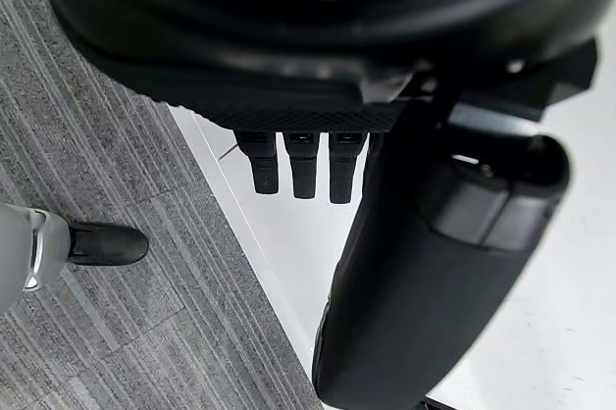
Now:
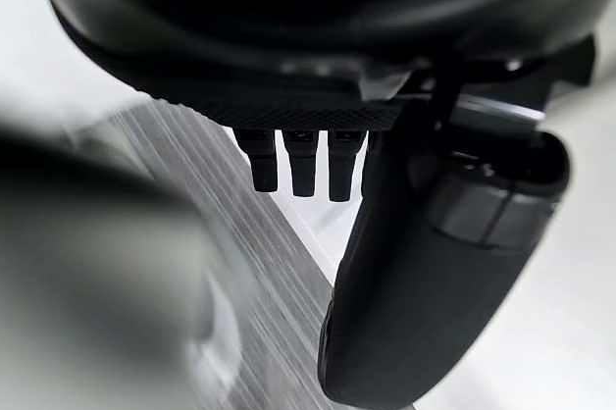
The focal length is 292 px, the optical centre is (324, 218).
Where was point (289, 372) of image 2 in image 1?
[177, 296]
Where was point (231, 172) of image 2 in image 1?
hidden
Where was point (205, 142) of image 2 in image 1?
hidden
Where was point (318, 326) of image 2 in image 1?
[211, 258]
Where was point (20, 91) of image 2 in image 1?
out of view
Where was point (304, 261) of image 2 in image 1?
[206, 197]
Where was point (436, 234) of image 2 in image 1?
on the gripper
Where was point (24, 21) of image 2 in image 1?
out of view
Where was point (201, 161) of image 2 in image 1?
hidden
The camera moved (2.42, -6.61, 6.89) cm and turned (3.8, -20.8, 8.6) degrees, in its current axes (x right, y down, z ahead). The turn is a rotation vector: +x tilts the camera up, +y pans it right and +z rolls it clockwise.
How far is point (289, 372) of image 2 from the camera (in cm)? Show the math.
In image 1: (177, 296)
Lens distortion: small
Corrected for the turn = (177, 296) rotated by (-3.8, 20.8, -8.6) degrees = (305, 321)
Disparity in y = 321 − 372 = -51 px
Pixels from centre = 321 − 218 = 103 px
Depth = (focal length × move down − pixels from centre × move ahead) ÷ disparity = (292 × (-6.61) − 103 × 6.89) ÷ (-51) = (-1930.12 − 709.67) ÷ (-51) = -2639.79 ÷ (-51) = 51.8 cm
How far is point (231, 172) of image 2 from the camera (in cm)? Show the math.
In image 1: hidden, so can't triangulate
Depth by eye ≈ 57.8 cm
